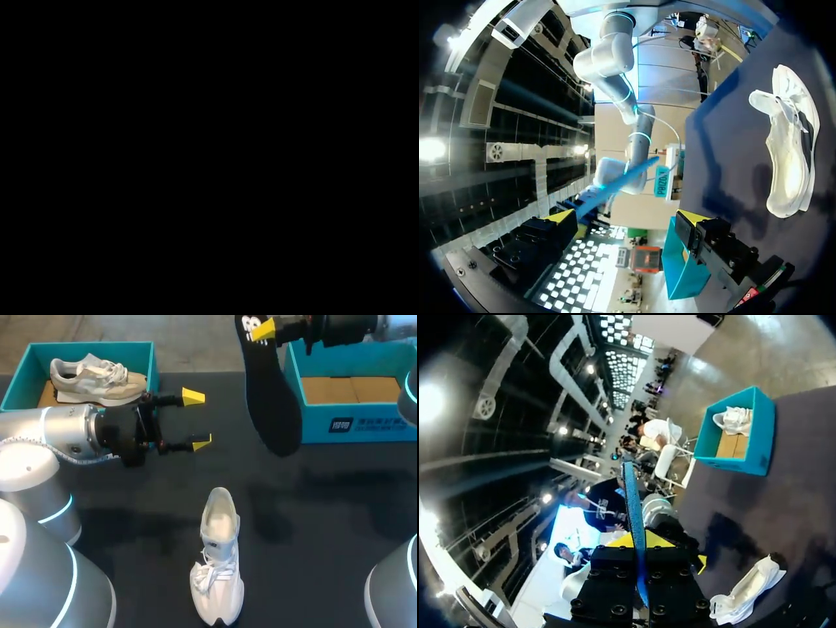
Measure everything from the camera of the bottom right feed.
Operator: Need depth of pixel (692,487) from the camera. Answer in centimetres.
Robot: 87.3 centimetres.
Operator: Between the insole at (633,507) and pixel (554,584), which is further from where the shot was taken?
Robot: Pixel (554,584).
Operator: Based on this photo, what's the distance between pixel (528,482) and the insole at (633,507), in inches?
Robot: 260.4 inches.
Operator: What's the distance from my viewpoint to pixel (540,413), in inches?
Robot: 190.6 inches.
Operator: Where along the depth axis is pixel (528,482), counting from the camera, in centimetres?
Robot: 527.8 centimetres.
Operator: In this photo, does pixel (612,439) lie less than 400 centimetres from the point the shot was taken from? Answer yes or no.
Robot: No.
